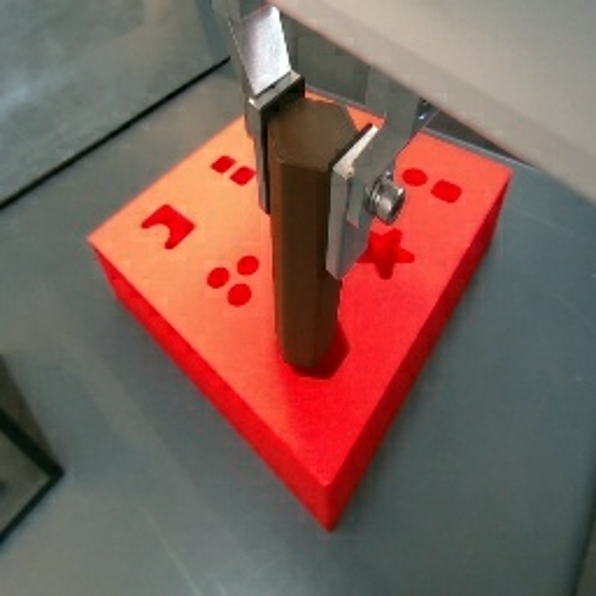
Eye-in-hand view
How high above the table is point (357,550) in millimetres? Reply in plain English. Point (357,550) is 0 millimeters above the table.
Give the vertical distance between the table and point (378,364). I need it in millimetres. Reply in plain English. Point (378,364) is 49 millimeters above the table.
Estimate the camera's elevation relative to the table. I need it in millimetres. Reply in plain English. The camera is 210 millimeters above the table.
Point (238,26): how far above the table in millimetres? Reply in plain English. Measured up from the table, point (238,26) is at 170 millimeters.
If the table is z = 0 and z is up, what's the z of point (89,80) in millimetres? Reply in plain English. Relative to the table, the height of point (89,80) is 43 millimeters.
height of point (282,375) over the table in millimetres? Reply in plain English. Point (282,375) is 49 millimeters above the table.
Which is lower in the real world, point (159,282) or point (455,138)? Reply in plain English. The one that's lower is point (455,138).
